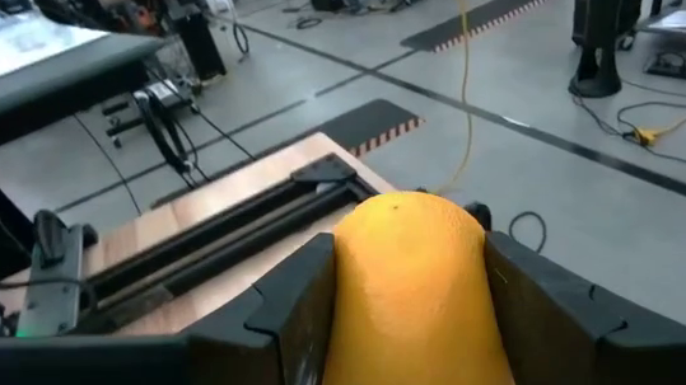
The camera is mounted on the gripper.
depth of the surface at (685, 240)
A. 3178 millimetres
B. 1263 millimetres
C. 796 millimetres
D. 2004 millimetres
B.
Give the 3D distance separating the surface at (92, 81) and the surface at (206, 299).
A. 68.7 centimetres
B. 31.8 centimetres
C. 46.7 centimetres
C.
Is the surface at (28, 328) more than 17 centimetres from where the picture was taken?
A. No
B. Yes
B.
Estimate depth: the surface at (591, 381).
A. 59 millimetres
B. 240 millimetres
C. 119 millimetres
A.
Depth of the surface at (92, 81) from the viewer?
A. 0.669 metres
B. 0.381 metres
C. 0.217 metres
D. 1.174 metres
A.
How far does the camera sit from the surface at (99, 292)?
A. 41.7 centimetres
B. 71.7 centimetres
A.
